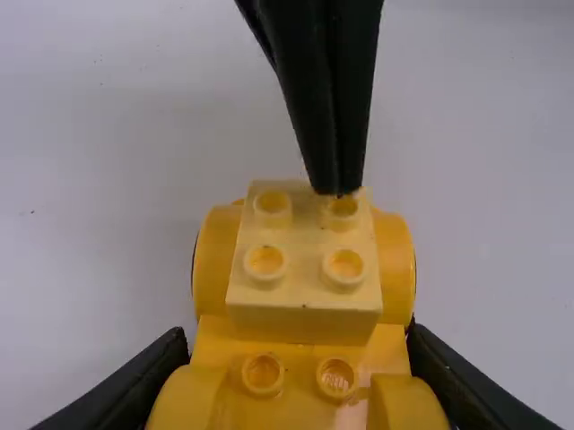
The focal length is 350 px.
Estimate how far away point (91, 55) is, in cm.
20.3
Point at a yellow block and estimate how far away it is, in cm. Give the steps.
Location: (306, 286)
Edges: (233, 259), (377, 265)
Size in pixels = sqrt((377 - 233)**2 + (265 - 259)**2) = 144 px
Real size ~ 3.1 cm
Depth = focal length * real size / size in pixels = 350 * 3.1 / 144 = 7.5 cm
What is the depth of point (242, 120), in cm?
17.0
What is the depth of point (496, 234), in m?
0.132
